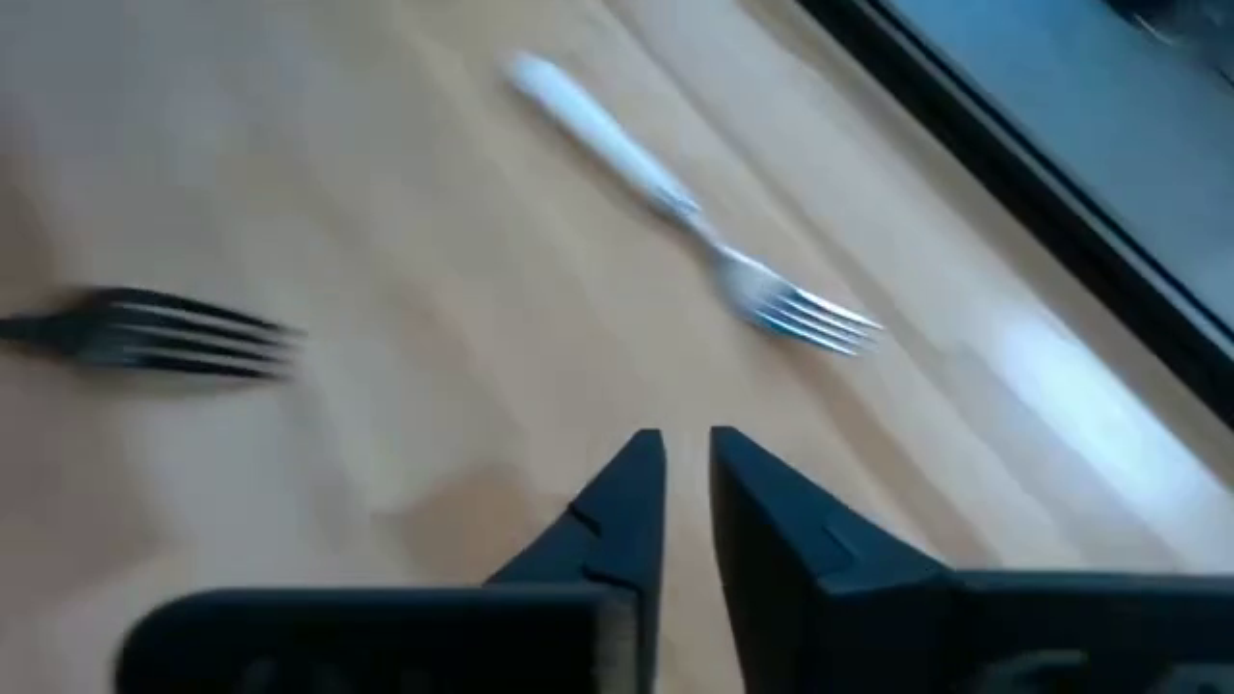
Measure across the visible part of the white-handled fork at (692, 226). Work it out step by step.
Actual size ≈ 17.4 cm
Opposite edges: (509, 78), (851, 354)
Apparent size = √((851 − 509)² + (354 − 78)²) = 439 px
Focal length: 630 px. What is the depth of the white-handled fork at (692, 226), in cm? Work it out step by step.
Distance = focal length × actual size / apparent size = 630 × 17.4 / 439 = 25.0 cm
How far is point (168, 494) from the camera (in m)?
0.16
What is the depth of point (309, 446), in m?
0.18
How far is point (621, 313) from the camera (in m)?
0.21
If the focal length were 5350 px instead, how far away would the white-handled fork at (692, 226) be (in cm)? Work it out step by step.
Distance = focal length × actual size / apparent size = 5350 × 17.4 / 439 = 212.1 cm
